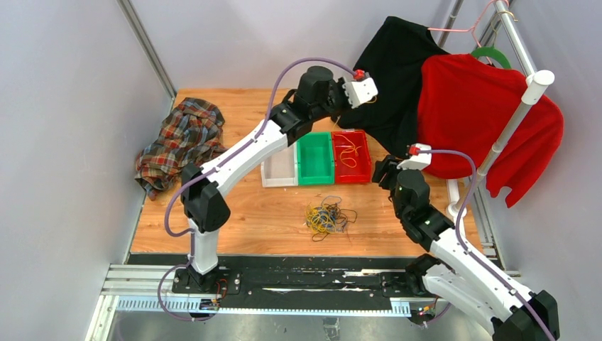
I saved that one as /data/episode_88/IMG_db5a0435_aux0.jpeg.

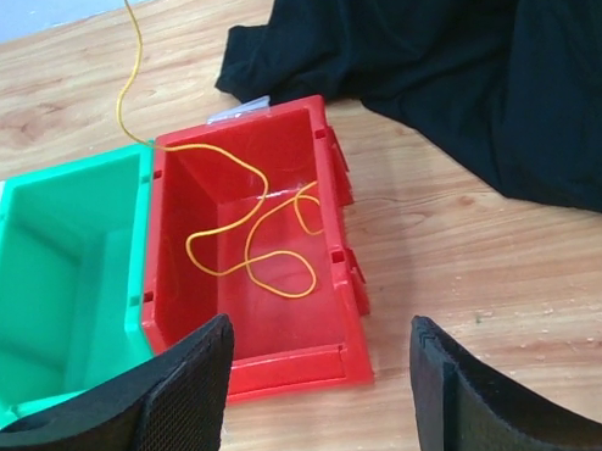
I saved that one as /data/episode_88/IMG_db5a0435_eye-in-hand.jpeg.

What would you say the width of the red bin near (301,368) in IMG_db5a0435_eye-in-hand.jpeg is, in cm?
Approximately 12.1 centimetres
